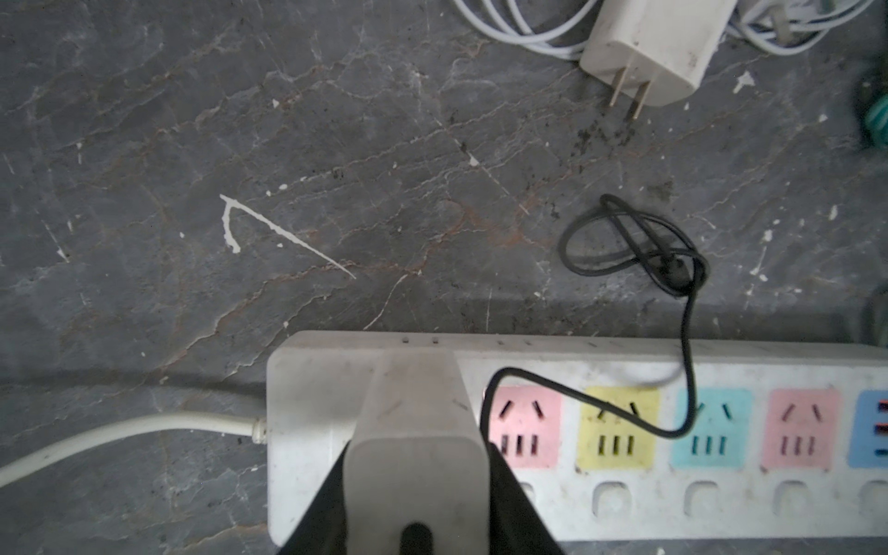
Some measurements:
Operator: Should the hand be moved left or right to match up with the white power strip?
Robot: right
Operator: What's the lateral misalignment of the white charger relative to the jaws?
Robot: 93 mm right or so.
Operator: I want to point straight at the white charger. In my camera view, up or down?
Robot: Up, in its own frame.
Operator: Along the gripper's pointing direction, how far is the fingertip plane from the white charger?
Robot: Looks like 85 mm.
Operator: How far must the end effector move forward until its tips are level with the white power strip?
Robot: Approximately 15 mm.
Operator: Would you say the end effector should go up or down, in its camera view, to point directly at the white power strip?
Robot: Down in the wrist-cam view.
